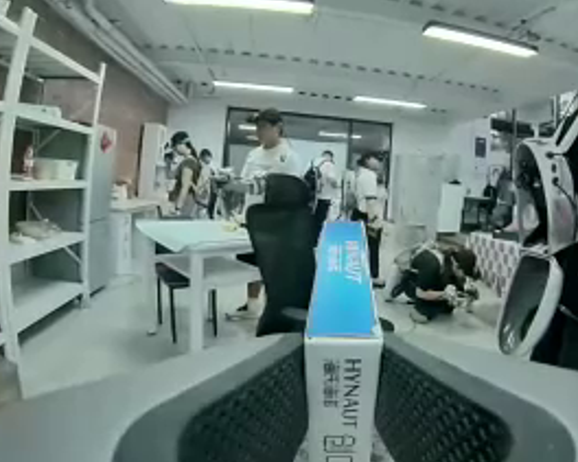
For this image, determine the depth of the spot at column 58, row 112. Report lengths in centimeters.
200.8 centimeters from the camera.
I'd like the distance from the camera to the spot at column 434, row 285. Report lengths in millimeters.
The depth is 2767 millimeters.
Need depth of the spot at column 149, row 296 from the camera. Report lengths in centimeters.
That's 237.9 centimeters.
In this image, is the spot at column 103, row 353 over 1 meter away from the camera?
yes
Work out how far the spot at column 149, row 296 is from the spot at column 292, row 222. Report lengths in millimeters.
They're about 1382 millimeters apart.
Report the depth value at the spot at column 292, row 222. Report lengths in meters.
1.601 meters, roughly.
